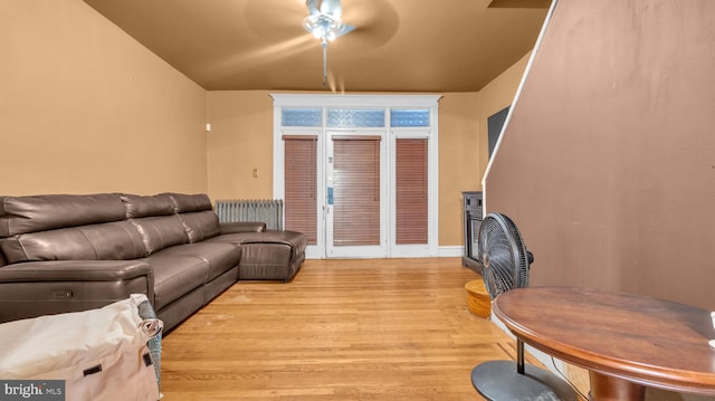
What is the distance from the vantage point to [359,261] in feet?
15.4

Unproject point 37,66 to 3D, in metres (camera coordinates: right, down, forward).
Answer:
(-2.30, -0.96, 2.25)

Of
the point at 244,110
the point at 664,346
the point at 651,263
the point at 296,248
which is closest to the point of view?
the point at 664,346

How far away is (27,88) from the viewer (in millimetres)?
2188

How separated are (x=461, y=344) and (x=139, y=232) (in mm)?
2753

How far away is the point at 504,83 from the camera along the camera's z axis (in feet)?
13.6

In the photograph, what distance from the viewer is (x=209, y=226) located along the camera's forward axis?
3854 millimetres

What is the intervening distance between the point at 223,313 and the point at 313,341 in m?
0.95

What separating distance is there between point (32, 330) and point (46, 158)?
1773 millimetres

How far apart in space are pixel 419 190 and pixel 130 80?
3905 millimetres

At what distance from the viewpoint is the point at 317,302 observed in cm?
290

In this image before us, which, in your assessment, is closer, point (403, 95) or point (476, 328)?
point (476, 328)

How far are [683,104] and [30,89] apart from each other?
11.9ft

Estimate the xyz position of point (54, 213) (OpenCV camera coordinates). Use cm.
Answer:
(-201, 9, 207)

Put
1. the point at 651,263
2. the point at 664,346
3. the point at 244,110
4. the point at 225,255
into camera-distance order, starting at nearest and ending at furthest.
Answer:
the point at 664,346, the point at 651,263, the point at 225,255, the point at 244,110

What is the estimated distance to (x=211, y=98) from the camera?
4816mm

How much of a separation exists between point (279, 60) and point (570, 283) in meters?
3.62

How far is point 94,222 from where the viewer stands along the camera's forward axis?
238 centimetres

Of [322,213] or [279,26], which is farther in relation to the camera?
[322,213]

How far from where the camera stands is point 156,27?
3.01 metres

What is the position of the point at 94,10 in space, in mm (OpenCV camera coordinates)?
(-2292, -1655, 2727)

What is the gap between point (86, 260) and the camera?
1.92 meters
